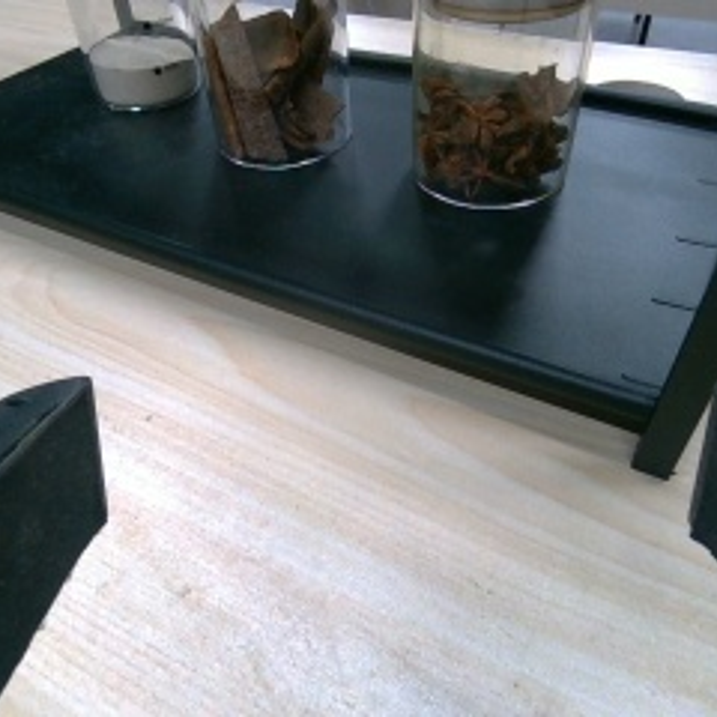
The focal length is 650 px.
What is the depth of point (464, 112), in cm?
23.6
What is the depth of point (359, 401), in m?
0.20
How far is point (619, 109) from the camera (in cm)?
30.9
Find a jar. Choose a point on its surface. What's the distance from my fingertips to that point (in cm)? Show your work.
Where the fingertips would meet: at (385, 397), depth ≈ 11.2 cm
Jar: at (500, 49), depth ≈ 21.6 cm
Ahead = object depth - fingertip depth = 21.6 - 11.2 = 10.4 cm
Right of the fingertips ≈ 4.7 cm
Down from the fingertips ≈ -11.0 cm
Straight-line distance = √(ahead² + right² + down²) = √(10.4² + 4.7² + (-11.0)²) = 15.9 cm
